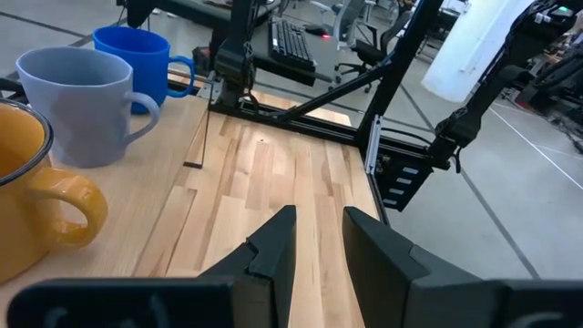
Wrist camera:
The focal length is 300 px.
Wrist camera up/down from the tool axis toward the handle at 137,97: up
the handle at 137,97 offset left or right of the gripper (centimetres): 17.0 to the left
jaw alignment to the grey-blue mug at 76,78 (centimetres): 24.1 to the left, then 3.8 up
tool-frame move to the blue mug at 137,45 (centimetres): 22.2 to the left, then 7.5 up, then 32.7 forward
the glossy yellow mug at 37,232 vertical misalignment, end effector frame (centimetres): 5.8 down
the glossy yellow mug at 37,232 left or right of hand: left
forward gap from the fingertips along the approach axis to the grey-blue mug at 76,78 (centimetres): 22.4
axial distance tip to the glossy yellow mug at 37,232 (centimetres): 7.9
